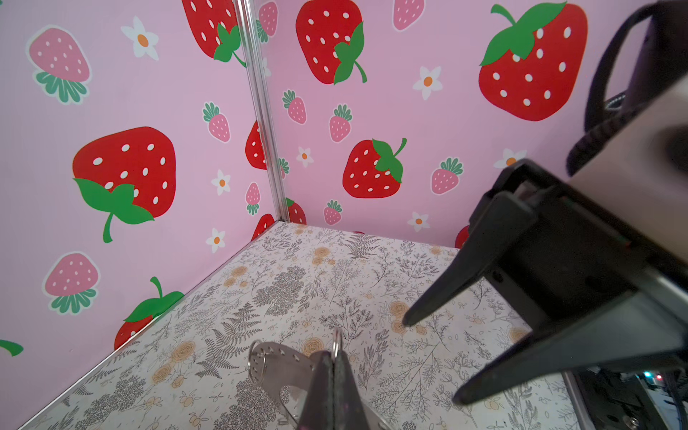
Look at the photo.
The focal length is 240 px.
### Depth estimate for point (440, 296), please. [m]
0.119 m

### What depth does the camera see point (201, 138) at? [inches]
23.3 in

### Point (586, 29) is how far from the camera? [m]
0.420 m

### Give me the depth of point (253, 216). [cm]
78.2 cm

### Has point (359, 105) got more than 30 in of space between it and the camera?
no

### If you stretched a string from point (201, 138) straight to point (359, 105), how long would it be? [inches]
15.9 in

